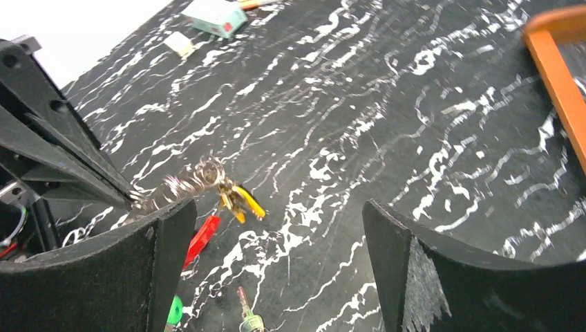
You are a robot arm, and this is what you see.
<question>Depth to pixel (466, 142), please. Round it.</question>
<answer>32 cm</answer>
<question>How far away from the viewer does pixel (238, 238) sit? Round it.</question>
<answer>35 cm</answer>
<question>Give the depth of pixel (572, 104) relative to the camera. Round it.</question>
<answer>28 cm</answer>
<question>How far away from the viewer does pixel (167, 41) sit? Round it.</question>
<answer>56 cm</answer>
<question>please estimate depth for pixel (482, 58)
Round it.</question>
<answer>37 cm</answer>
